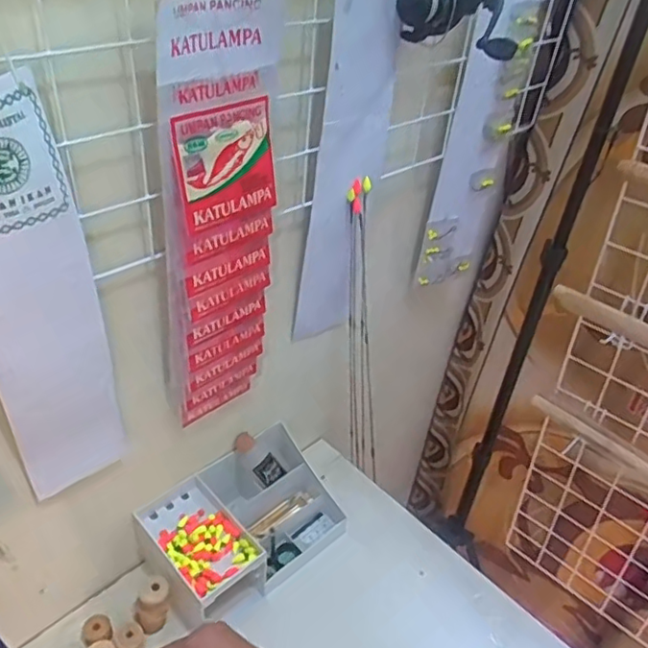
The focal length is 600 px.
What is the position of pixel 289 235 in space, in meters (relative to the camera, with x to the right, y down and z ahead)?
(-0.040, -0.101, 0.686)

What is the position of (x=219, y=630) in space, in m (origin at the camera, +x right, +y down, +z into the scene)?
(-0.076, 0.222, 0.434)

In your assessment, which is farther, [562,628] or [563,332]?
[562,628]

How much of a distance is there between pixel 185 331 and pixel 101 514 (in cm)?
30.4

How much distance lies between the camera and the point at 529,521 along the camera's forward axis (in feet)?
3.416

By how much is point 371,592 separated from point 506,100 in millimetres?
634

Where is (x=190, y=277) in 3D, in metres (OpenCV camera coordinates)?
(-0.121, -0.042, 0.541)

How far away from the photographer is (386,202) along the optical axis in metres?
0.821

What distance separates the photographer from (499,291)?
39.38 inches

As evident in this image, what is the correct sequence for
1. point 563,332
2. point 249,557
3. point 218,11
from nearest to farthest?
point 218,11
point 249,557
point 563,332

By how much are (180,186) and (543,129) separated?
1.956 feet

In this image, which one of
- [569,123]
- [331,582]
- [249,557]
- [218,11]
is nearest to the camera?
[218,11]

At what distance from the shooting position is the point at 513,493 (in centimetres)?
117.6

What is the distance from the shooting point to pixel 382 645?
0.718 m

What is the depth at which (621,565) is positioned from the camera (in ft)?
3.084

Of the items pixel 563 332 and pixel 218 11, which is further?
pixel 563 332

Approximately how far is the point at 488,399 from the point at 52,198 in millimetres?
839

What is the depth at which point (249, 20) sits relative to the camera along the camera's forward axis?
1.550 ft

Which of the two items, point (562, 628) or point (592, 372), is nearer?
point (592, 372)

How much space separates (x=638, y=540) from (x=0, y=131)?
3.153 ft

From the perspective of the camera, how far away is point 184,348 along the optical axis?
59.3 cm

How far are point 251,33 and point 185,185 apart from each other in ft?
0.431

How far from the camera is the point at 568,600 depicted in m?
1.175
